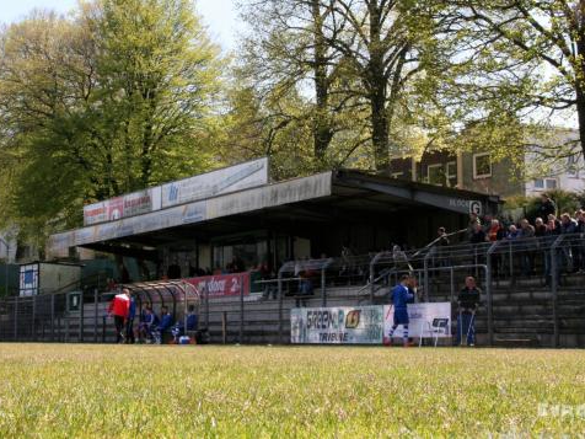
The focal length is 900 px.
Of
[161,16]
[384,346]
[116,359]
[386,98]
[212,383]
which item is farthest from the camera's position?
[161,16]

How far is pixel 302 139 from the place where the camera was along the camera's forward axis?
38186 mm

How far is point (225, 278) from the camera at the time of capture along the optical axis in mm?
33663

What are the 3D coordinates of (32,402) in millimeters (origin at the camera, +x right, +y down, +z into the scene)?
(-1810, 1275, 6290)

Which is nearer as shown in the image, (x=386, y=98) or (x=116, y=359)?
(x=116, y=359)

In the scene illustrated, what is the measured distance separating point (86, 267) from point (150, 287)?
2430 cm

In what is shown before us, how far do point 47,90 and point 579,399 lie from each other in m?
41.9

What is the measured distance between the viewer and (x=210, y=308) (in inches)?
1229

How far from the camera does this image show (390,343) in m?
22.5

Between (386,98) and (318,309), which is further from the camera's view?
(386,98)

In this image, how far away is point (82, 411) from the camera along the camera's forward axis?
5675 millimetres

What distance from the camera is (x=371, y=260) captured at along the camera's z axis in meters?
26.6

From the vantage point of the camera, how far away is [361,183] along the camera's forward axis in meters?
27.7

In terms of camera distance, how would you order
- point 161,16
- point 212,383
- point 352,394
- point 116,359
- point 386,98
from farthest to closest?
point 161,16 → point 386,98 → point 116,359 → point 212,383 → point 352,394

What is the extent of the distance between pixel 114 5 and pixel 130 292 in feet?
56.8

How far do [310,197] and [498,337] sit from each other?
8.61 meters

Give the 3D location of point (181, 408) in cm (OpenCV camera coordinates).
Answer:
(-71, 121, 579)

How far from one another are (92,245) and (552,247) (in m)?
27.3

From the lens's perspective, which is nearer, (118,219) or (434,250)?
(434,250)

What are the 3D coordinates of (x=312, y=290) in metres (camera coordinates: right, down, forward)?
(0.63, 2.23, 28.22)

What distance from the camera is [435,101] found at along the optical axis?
29.9m

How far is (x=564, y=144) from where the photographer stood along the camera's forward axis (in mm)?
31662

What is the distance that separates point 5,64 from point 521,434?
47.1 meters
